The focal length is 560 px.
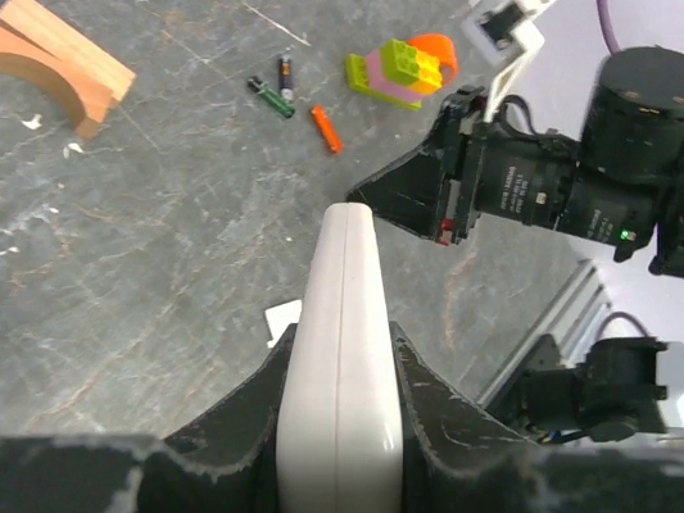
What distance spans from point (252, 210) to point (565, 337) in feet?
1.558

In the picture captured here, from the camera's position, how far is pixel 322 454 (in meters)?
0.077

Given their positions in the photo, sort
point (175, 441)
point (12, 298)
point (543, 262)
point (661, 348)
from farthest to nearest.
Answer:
point (543, 262) → point (661, 348) → point (12, 298) → point (175, 441)

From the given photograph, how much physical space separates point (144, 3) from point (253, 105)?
0.333 feet

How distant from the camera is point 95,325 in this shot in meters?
0.316

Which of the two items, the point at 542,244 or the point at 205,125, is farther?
the point at 542,244

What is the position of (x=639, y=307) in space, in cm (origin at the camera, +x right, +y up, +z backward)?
(43.4, -7.4, -79.6)

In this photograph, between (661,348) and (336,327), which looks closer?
(336,327)

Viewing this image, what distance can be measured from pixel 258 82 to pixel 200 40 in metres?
0.052

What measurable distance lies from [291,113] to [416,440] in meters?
0.406

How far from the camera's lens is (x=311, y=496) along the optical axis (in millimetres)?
76

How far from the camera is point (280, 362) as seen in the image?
112mm

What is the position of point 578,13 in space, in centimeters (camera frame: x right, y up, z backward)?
(29.6, 30.5, -69.0)

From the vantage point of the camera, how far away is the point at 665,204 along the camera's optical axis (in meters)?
0.330

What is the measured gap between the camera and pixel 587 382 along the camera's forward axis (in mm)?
515

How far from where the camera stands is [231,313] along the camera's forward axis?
1.240 ft

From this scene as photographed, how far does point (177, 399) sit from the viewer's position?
0.338 metres

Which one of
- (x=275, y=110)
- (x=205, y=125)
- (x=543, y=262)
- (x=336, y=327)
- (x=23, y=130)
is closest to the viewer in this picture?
(x=336, y=327)

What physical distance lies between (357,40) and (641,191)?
1.059 ft

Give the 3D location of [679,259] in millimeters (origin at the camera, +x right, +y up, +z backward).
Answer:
(199, -2, -321)

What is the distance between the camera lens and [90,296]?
1.040 feet

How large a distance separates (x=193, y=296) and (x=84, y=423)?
0.099 m

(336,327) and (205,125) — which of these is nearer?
(336,327)
